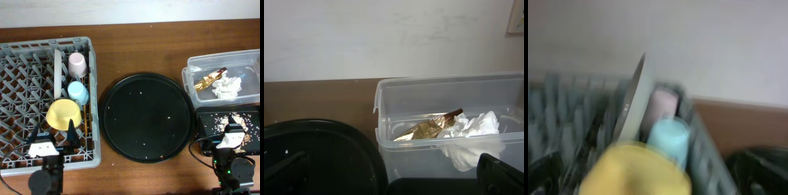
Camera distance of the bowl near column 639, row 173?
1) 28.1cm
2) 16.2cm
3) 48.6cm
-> 2)
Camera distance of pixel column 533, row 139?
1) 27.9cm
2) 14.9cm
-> 1)
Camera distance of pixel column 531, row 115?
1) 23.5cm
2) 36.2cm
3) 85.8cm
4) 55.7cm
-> 2)
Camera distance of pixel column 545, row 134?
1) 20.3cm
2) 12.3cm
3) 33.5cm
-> 3)
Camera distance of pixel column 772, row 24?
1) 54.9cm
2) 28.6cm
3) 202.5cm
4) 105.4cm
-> 1)
